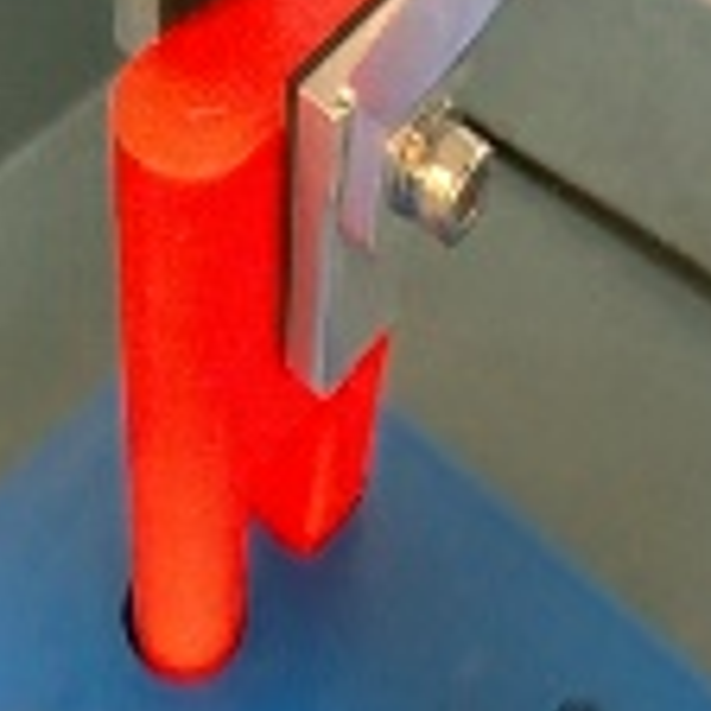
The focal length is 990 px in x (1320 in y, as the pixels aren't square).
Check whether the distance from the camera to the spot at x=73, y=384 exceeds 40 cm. no
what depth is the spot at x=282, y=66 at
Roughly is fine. about 13 cm
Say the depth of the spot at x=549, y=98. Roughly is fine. about 34 cm
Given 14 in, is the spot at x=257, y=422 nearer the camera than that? yes
